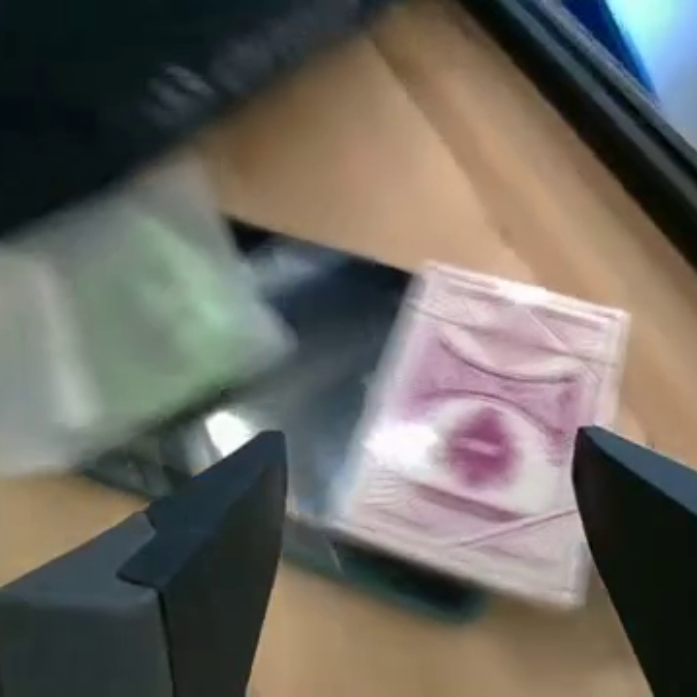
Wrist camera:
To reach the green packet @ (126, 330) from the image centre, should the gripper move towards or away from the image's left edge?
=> towards
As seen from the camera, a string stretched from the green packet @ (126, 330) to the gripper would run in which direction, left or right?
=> right
